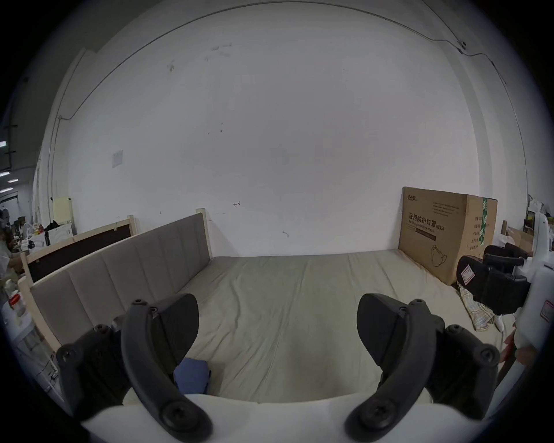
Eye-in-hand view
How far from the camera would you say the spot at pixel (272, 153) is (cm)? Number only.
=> 102.2
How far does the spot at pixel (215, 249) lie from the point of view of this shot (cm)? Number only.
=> 120.5
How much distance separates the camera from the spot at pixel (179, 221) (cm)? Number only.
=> 82.8
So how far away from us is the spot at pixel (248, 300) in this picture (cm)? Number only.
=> 68.5
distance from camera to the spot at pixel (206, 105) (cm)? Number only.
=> 95.6
